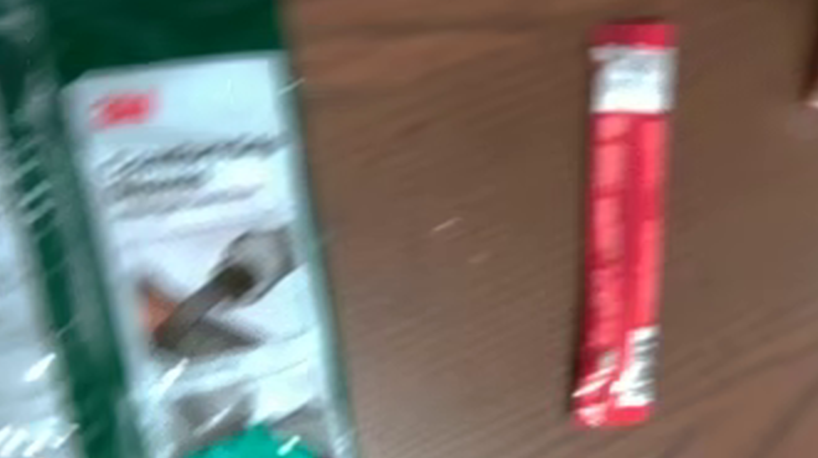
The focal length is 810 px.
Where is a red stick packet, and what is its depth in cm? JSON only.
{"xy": [633, 45], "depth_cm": 31.0}
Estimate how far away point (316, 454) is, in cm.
26.4
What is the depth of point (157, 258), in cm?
23.4
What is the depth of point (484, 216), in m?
0.295
